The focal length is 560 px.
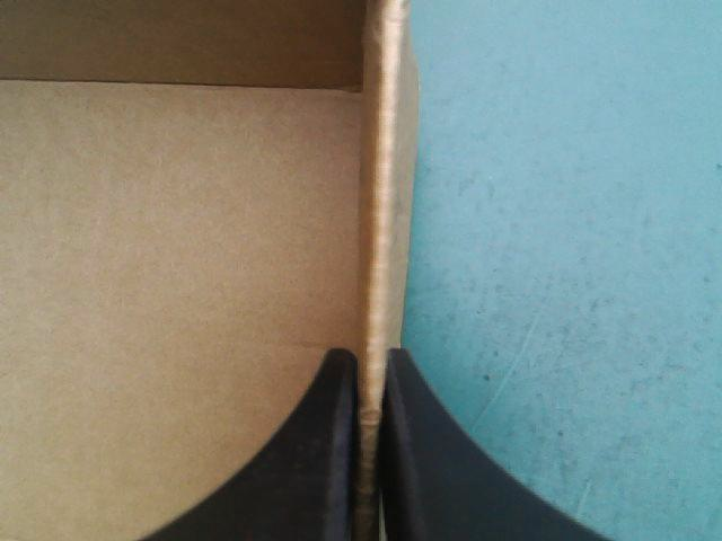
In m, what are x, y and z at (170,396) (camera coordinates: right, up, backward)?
(-0.070, -0.056, -0.206)

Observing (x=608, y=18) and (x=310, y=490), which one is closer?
(x=310, y=490)

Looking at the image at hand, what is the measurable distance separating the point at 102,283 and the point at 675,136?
221 millimetres

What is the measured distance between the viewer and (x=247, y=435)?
20.2 cm

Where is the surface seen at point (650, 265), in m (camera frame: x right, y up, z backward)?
(0.104, -0.008, -0.202)

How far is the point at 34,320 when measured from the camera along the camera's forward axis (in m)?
0.21

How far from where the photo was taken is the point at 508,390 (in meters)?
0.20

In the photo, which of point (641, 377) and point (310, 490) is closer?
point (310, 490)

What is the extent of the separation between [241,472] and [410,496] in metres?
0.02

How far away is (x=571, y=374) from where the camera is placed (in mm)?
198

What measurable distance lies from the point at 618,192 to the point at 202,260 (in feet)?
0.51

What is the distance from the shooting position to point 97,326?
21.1cm

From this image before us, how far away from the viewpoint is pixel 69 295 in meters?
0.21

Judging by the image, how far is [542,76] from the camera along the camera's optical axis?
21.6 cm

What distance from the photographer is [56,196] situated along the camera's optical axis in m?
0.21

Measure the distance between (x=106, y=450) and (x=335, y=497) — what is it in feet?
0.56

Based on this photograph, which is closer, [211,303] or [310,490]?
[310,490]
